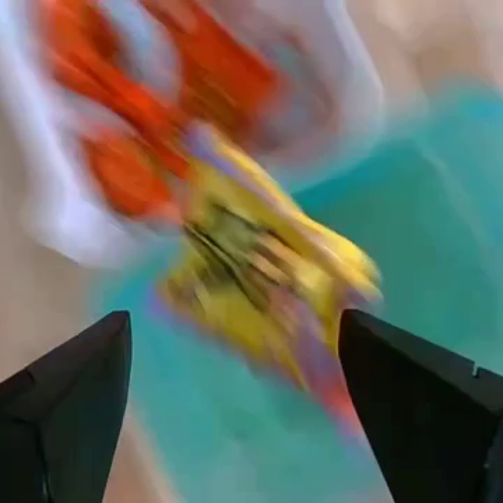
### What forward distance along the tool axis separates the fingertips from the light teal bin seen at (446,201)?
About 12.6 centimeters

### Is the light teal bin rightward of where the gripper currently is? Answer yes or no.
Yes

